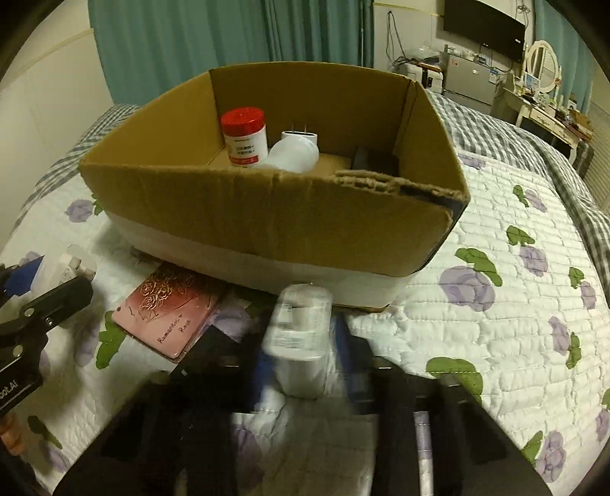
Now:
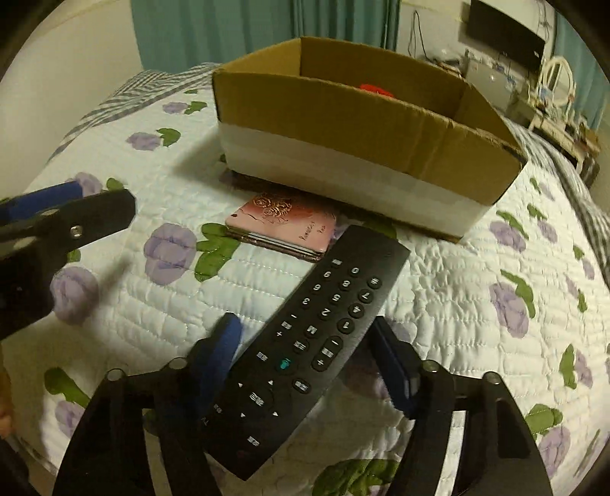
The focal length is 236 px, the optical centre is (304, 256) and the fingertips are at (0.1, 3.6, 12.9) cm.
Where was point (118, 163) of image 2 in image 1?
[57, 239]
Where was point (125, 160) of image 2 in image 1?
[62, 235]
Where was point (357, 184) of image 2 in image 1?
[225, 268]
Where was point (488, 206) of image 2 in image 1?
[406, 276]
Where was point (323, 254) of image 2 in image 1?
[179, 360]
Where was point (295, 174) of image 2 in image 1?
[176, 258]
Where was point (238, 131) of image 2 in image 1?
[119, 218]
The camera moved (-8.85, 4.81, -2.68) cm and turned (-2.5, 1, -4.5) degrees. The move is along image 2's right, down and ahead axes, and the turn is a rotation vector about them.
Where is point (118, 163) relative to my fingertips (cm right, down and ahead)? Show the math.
In image 1: (57, 239)
Lens distortion: too large to triangulate
Depth ~ 17.2 cm
Right of the camera ~ -19.3 cm
Down from the camera ~ -9.7 cm
From the fingertips = (right, down, depth) - fingertips = (-19.3, -9.7, 17.2) - (0.1, 3.6, 12.9) = (-19.4, -13.3, 4.3) cm
Between the fingers? no
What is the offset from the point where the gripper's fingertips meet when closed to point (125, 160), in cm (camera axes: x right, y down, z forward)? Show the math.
In image 1: (62, 235)
Lens distortion: too large to triangulate
Depth ~ 17.8 cm
Right of the camera ~ -18.8 cm
Down from the camera ~ -10.0 cm
From the fingertips = (right, down, depth) - fingertips = (-18.8, -10.0, 17.8) - (0.1, 3.6, 12.9) = (-18.9, -13.6, 4.9) cm
Between the fingers? no
